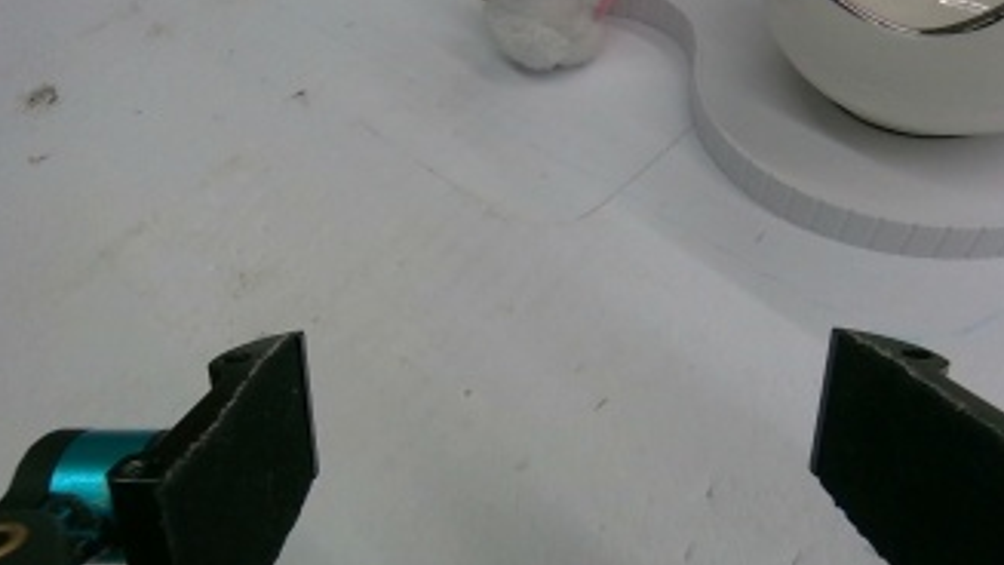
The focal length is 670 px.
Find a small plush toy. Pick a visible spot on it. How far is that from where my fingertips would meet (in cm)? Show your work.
Where the fingertips would meet: at (546, 382), depth ~ 11.2 cm
Small plush toy: at (544, 10), depth ~ 27.8 cm
Forward = object depth - fingertip depth = 27.8 - 11.2 = 16.6 cm
Right of the fingertips ~ 1.3 cm
Down from the fingertips ~ -14.6 cm
Straight-line distance = sqrt(forward**2 + right**2 + down**2) = sqrt(16.6**2 + 1.3**2 + (-14.6)**2) = 22.1 cm
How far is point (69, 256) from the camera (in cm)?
28.6
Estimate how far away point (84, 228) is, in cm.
29.5
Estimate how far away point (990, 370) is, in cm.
20.4
